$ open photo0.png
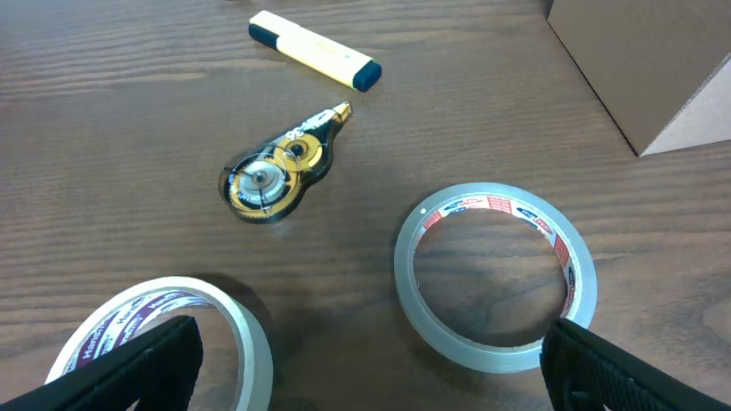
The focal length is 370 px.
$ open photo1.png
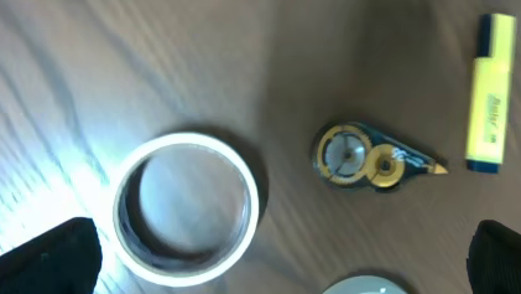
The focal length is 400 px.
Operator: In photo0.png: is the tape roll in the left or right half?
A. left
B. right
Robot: B
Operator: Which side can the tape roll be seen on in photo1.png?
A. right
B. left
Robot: B
